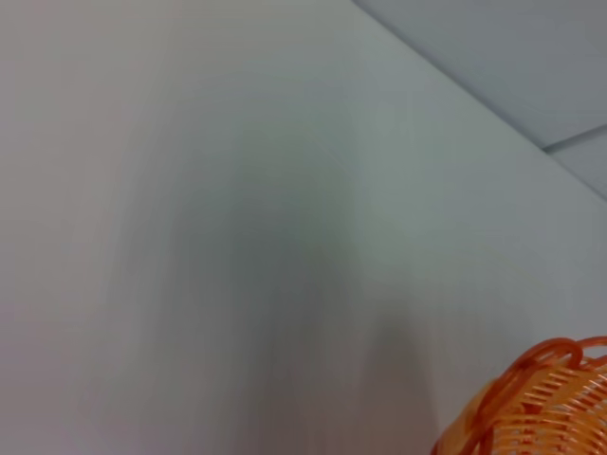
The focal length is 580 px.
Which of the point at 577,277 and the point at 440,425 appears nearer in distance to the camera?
the point at 440,425

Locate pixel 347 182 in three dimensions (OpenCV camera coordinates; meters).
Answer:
(0.025, -0.024, 0.288)

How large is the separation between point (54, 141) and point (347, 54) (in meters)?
0.181

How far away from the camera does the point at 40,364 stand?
16.7 cm

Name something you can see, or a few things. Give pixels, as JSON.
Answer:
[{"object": "basket", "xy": [541, 403]}]

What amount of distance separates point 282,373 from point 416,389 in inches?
3.33

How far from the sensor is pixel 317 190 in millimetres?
271

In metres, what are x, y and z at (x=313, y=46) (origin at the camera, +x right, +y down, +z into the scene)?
(0.008, -0.095, 0.300)

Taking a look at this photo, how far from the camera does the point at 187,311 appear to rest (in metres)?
0.205

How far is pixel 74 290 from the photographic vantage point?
0.590 ft

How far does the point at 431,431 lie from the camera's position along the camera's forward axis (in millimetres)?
277

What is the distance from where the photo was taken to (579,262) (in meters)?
0.457

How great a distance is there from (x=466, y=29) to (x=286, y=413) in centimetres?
25.5

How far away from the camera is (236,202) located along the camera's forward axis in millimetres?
235

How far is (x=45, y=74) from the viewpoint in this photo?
0.639ft

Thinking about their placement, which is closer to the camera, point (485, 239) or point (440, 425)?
point (440, 425)

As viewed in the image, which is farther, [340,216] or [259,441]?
[340,216]

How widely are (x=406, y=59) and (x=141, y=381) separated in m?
0.263
